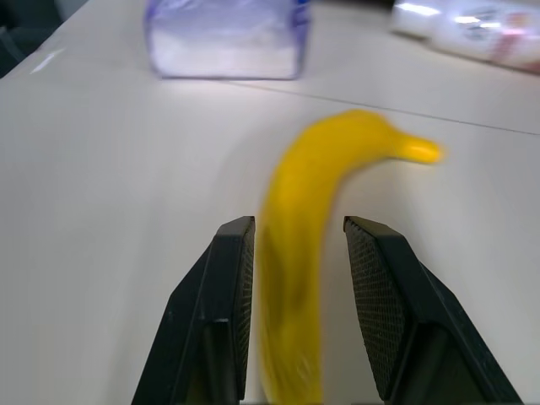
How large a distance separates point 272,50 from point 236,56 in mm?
24

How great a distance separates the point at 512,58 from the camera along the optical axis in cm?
23.9

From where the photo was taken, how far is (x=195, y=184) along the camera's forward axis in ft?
0.57

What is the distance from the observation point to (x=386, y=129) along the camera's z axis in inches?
7.32

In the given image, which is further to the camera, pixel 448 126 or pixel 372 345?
pixel 448 126

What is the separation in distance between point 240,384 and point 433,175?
16.3cm

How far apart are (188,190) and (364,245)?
0.11 m

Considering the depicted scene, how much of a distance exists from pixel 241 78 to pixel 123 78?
83 millimetres

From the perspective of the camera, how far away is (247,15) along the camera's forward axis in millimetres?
207

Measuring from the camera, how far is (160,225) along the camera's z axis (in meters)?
0.16

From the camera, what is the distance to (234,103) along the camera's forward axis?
0.22m

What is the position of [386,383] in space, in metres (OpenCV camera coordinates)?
(0.024, 0.038, 0.070)

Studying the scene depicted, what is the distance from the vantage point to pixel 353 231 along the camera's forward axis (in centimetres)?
9.8

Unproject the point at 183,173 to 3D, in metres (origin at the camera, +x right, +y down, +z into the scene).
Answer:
(-0.047, -0.017, 0.180)

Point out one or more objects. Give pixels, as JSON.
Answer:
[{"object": "banana", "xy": [304, 254]}]

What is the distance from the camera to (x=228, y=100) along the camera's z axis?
0.22m

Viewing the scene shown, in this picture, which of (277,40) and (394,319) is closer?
(394,319)

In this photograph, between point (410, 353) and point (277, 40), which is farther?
point (277, 40)
